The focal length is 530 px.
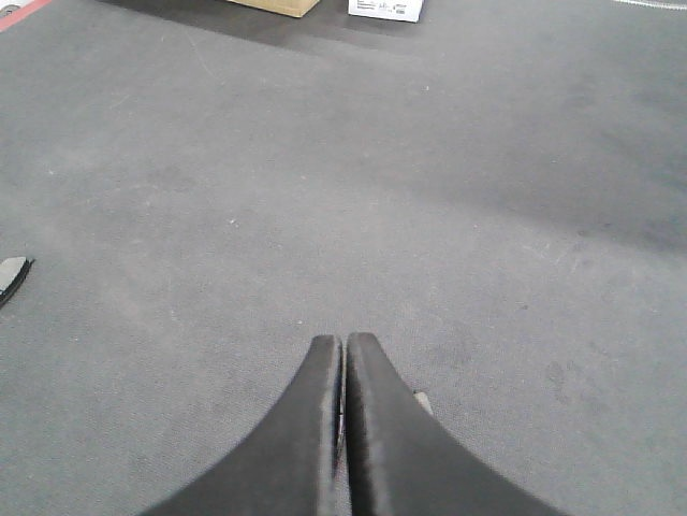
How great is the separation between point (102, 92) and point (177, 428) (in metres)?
0.604

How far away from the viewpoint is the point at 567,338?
1.897 ft

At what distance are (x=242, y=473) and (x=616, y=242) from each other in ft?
2.290

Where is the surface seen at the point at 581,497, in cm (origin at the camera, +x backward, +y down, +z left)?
(-47.1, 22.7, -20.9)

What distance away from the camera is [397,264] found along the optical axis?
64.0 centimetres

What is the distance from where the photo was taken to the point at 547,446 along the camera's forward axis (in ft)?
1.639

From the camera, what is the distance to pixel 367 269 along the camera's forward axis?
2.084ft

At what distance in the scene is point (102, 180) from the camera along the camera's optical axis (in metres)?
0.734

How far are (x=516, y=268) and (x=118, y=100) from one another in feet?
2.172

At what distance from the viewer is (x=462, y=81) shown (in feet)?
2.989

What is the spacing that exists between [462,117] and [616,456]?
0.527m

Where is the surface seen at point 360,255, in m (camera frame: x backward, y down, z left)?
(-0.649, 0.020, -0.021)

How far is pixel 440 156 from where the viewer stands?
0.777m

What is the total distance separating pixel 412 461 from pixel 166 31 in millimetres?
1084

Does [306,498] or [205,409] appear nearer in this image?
[306,498]

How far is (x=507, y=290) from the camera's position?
0.618 meters

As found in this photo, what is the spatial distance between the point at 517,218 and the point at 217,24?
2.287 feet

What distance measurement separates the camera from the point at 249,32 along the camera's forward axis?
101.1 centimetres

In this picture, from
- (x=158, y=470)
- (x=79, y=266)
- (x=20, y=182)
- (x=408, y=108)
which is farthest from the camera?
(x=408, y=108)

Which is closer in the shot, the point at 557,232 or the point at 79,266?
the point at 79,266

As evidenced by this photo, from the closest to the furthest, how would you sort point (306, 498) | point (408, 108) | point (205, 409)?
point (306, 498) → point (205, 409) → point (408, 108)

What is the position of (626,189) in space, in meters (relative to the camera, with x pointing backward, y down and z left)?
(-0.734, -0.068, -0.388)
